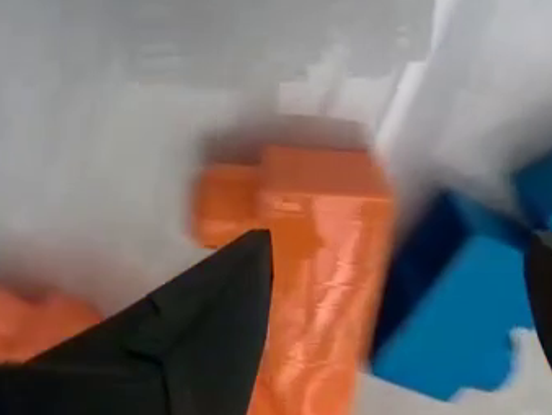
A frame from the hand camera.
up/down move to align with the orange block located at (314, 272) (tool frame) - 2.9 cm down
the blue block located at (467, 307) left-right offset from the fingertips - 2.9 cm right
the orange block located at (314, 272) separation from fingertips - 5.6 cm
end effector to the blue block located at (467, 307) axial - 5.2 cm
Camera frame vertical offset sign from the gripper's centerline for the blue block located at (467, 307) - down
